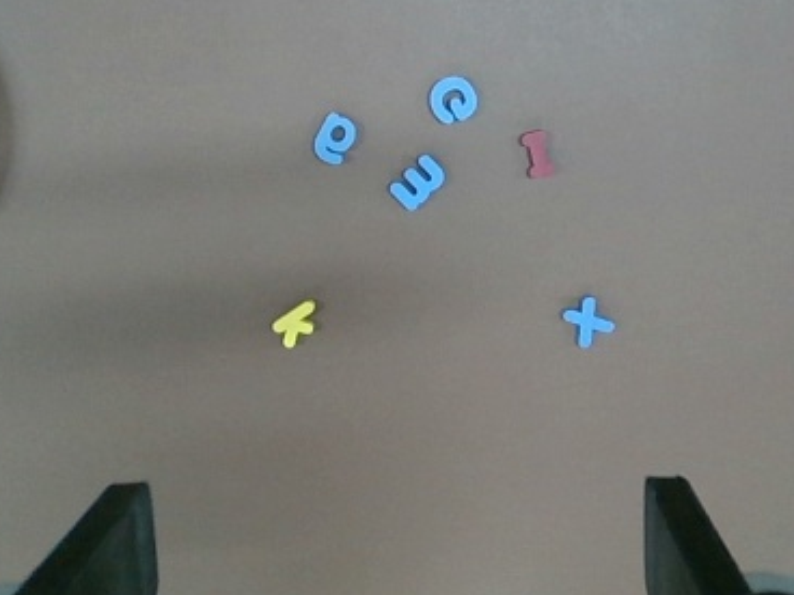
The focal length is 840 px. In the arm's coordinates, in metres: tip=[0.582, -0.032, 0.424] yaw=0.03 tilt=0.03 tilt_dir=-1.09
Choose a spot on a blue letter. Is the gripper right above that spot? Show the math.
Blue letter: at (423, 184)
Spot straight below the gripper: (426, 190)
Offset right in the image ≈ -0.002 m
Offset up in the image ≈ 0.004 m
Image right, in the arm's axes = (cos(yaw), sin(yaw)) = (cos(0.03), sin(0.03)) = (1.000, 0.030)
Image up, in the arm's axes = (-sin(yaw), cos(yaw)) = (-0.030, 1.000)
Move = offset right * image right + offset up * image up = -0.002 * (1.000, 0.030) + 0.004 * (-0.030, 1.000) = (-0.002, 0.004) m
New position = tip + move = (0.582, -0.032) + (-0.002, 0.004) = (0.580, -0.028) m
Distance to move = sqrt((-0.002)^2 + 0.004^2) = 0.004 m
Lined up (within 0.02 m)? 0.004 < 0.02, so yes
